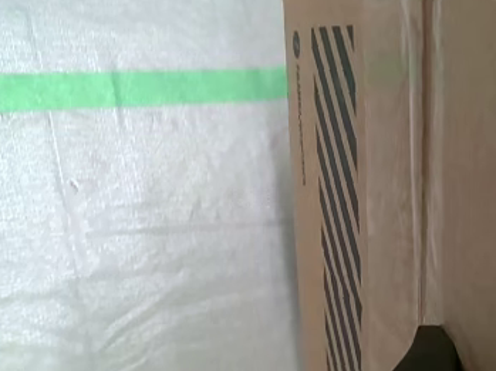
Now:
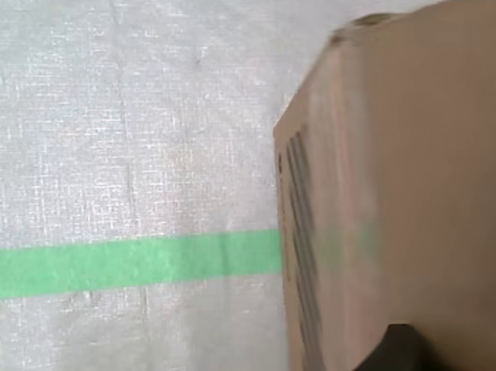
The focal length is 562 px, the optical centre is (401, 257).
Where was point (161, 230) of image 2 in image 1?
[60, 67]
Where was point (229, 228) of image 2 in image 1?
[119, 68]
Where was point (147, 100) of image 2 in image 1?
out of view
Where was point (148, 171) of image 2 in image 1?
[45, 18]
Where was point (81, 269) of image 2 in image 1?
out of view
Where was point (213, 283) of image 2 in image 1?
[108, 111]
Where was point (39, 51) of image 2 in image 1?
out of view
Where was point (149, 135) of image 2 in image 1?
out of view
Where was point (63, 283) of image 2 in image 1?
out of view
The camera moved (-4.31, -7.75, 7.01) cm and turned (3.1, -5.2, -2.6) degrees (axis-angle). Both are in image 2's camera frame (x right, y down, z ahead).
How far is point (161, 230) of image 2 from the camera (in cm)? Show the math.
In image 1: (60, 67)
Lens distortion: small
Corrected for the turn = (60, 67) rotated by (-3.1, 5.2, 2.6) degrees = (139, 95)
Parallax in y = 95 - 230 = -135 px
Pixels from centre = 95 - 257 = -162 px
Depth = (focal length * move down - pixels from centre * move ahead) / parallax = (562 * (-7.75) - (-162) * 7.01) / (-135) = (-4355.5 - (-1135.62)) / (-135) = -3219.88 / (-135) = 23.9 cm
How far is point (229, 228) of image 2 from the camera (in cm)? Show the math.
In image 1: (119, 68)
Lens distortion: small
Corrected for the turn = (119, 68) rotated by (-3.1, 5.2, 2.6) degrees = (192, 97)
Parallax in y = 97 - 228 = -131 px
Pixels from centre = 97 - 257 = -160 px
Depth = (focal length * move down - pixels from centre * move ahead) / parallax = (562 * (-7.75) - (-160) * 7.01) / (-131) = (-4355.5 - (-1121.6)) / (-131) = -3233.9 / (-131) = 24.7 cm
